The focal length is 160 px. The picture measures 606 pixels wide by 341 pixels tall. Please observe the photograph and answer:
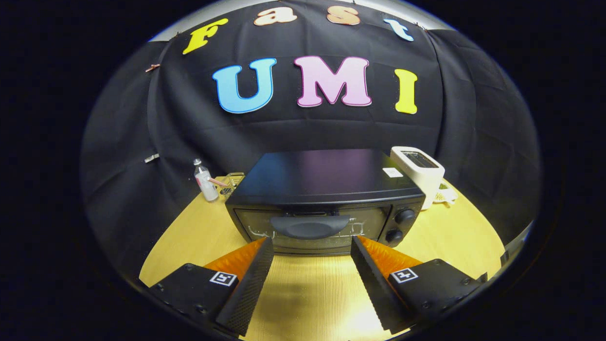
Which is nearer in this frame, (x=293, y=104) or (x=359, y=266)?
(x=359, y=266)

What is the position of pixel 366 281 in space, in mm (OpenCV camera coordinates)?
(43, 89, 78)

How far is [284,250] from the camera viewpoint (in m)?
0.282

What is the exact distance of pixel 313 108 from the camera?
2.204 feet

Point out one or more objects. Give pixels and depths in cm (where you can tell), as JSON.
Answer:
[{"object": "clear container", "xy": [232, 181]}, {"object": "toaster oven", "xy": [324, 188], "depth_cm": 24.2}, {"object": "handle", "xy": [310, 226], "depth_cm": 21.4}, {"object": "white toaster", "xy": [418, 169], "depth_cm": 32.8}, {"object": "table", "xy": [445, 237]}, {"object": "small bottle", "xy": [204, 181], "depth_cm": 49.8}]

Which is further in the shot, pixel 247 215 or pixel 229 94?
pixel 229 94

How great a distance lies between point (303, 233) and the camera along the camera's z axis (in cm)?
21.2

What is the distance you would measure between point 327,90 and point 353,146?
1.089ft

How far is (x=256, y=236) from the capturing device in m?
0.263

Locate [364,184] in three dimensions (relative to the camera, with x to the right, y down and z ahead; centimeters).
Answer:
(9.7, 2.5, 23.9)

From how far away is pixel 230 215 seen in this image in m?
0.239

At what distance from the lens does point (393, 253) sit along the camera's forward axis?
9.2cm

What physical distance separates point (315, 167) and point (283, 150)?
0.473m

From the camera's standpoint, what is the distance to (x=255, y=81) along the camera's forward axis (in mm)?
609

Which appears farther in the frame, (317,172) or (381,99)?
(381,99)

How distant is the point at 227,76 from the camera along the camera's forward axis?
1.911 feet

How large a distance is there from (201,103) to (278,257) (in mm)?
845

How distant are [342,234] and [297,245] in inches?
3.54
